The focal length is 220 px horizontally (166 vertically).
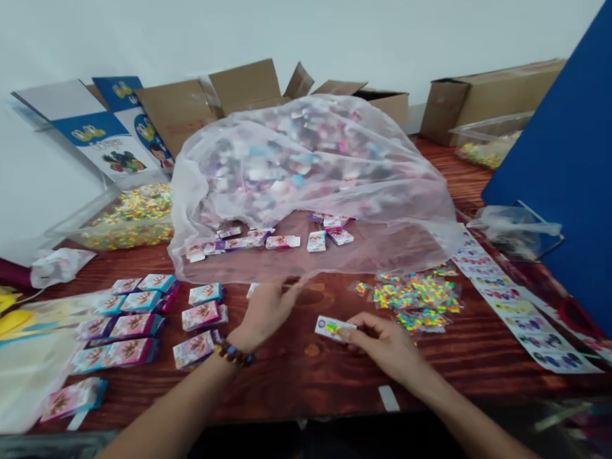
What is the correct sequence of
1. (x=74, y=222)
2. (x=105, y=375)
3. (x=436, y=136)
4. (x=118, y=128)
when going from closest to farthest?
(x=105, y=375), (x=74, y=222), (x=118, y=128), (x=436, y=136)

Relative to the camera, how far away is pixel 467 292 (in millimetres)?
392

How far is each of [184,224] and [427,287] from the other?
1.720ft

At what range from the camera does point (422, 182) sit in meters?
0.54

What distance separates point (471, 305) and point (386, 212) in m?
0.31

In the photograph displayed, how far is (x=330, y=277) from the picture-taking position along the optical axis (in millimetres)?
455

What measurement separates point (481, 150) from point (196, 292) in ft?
3.29

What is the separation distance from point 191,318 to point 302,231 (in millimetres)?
345

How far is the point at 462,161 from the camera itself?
0.79 meters

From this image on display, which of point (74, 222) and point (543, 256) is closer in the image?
point (543, 256)

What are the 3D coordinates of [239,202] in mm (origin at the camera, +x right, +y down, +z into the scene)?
(-189, -102, 615)

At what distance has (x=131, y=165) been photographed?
0.83 meters

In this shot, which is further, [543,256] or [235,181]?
[235,181]

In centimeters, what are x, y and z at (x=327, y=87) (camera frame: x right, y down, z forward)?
(8.2, -73.6, 88.5)

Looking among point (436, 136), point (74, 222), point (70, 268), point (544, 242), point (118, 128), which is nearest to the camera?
point (544, 242)

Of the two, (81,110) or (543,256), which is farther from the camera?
(81,110)

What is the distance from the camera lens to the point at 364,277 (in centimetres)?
44.0

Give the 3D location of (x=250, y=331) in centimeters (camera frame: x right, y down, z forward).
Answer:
(-7.0, 17.0, 26.7)

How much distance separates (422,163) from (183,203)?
0.64 metres

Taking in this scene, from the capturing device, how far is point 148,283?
0.43 metres

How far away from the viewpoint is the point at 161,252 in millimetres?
580

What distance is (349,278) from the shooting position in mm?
443

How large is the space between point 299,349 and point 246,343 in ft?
0.41
